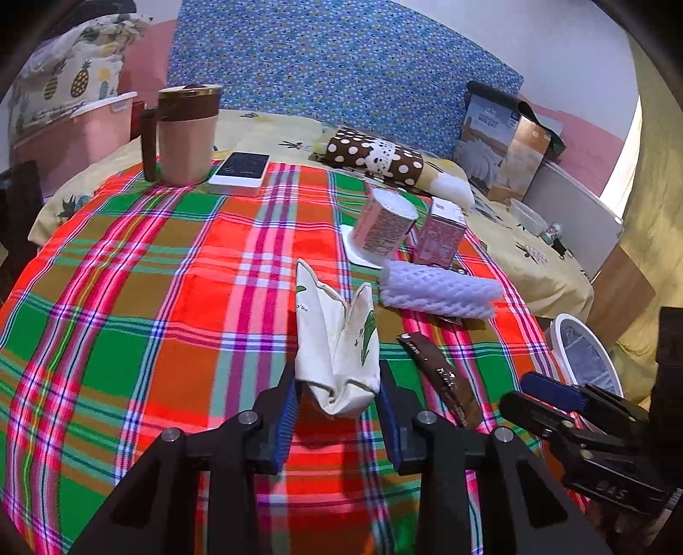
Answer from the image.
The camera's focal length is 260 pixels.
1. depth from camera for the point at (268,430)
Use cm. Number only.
7.5
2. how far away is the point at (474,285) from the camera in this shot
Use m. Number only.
0.204
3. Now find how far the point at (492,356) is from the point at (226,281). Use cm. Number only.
23.7
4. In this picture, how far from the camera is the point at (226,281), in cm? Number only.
18.8
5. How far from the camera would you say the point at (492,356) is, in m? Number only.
0.208
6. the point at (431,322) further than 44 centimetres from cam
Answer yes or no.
No
